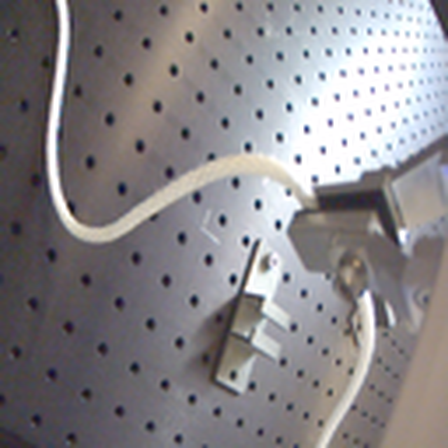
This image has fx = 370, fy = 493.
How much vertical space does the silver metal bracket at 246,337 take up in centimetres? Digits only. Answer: 2.9
